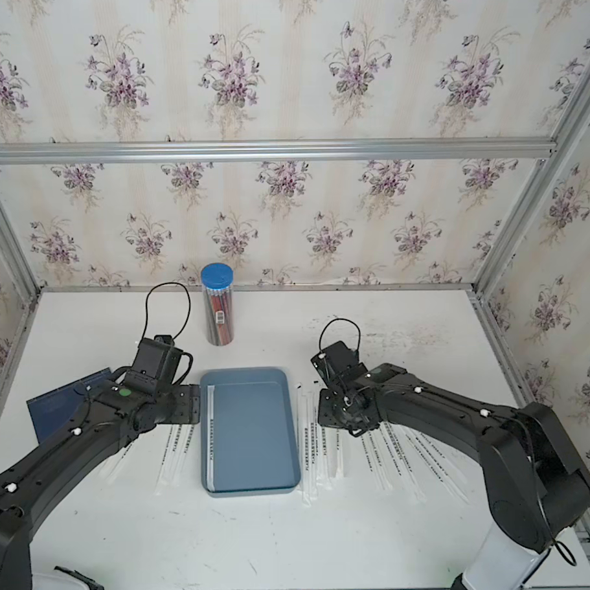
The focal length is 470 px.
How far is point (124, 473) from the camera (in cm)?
91.5
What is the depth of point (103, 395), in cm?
60.8
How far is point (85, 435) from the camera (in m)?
0.538
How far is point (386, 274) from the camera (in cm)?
126.1
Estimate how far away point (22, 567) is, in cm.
43.6
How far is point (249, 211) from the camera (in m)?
1.113
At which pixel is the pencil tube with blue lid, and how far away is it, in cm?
(217, 278), 98.3 cm
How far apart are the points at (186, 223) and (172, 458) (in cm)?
54.5
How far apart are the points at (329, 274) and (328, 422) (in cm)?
52.5
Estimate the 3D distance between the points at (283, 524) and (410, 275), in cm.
74.4
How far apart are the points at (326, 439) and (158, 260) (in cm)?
61.3
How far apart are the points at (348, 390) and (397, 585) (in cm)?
36.6
